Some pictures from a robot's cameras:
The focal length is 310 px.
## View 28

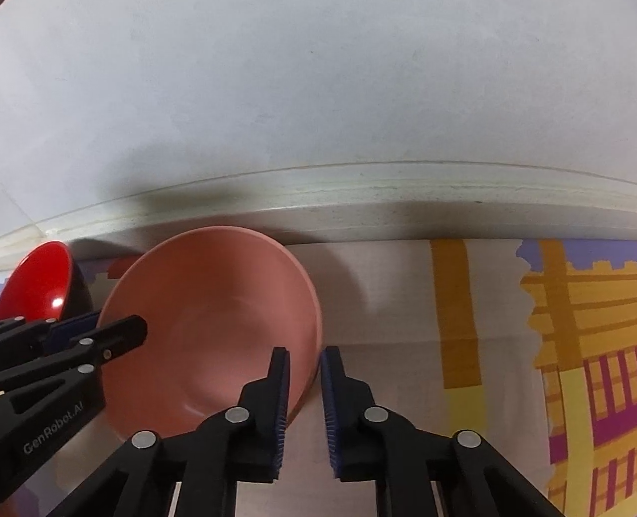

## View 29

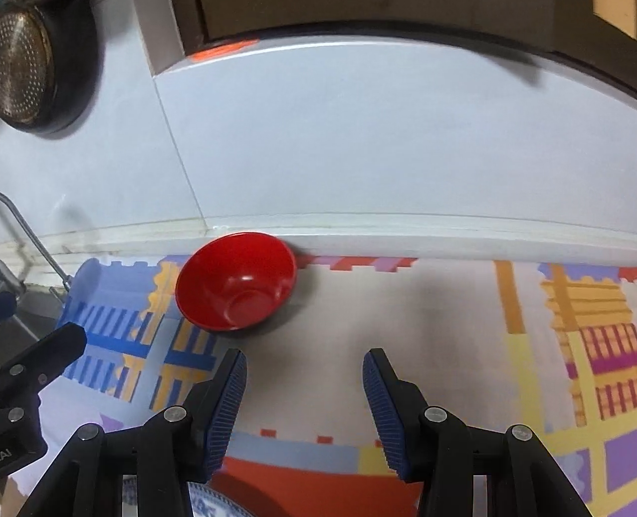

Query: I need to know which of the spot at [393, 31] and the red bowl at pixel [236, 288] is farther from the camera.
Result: The red bowl at pixel [236, 288].
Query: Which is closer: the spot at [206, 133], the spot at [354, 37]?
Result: The spot at [354, 37].
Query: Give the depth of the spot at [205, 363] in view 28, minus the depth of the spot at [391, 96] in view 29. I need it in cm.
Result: -7.3 cm.
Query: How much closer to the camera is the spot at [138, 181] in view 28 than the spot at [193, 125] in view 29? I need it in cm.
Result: 8.8 cm.
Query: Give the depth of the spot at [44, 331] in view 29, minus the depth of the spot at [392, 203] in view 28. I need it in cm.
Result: 16.1 cm.
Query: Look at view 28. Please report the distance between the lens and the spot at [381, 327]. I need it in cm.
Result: Approx. 17.6 cm.
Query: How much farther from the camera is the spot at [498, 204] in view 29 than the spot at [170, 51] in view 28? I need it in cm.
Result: 19.1 cm.
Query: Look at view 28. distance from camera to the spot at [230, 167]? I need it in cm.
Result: Approx. 17.8 cm.
